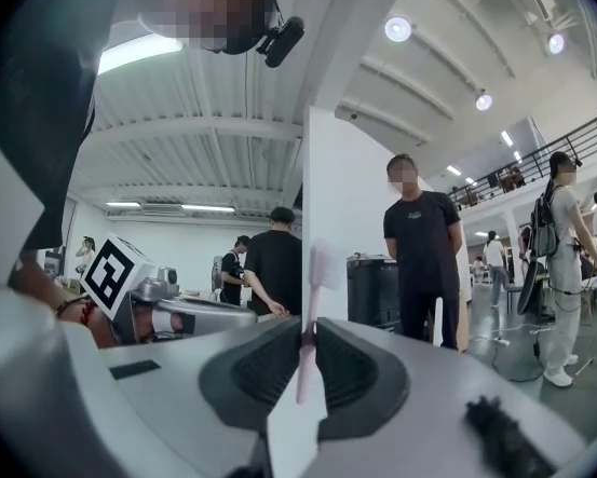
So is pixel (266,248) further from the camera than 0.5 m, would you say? yes
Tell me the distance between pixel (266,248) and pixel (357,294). about 0.82 m
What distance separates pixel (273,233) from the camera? about 1.33 m
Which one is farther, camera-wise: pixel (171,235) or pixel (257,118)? pixel (171,235)
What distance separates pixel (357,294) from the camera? about 1.23 m
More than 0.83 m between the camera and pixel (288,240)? yes
